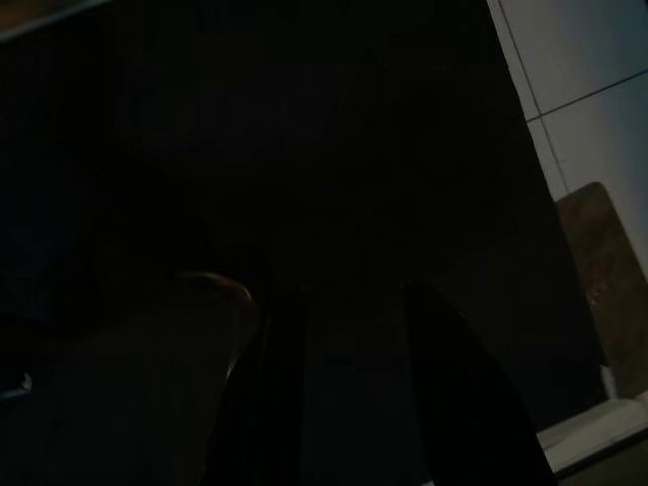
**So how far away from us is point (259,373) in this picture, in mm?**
72 mm

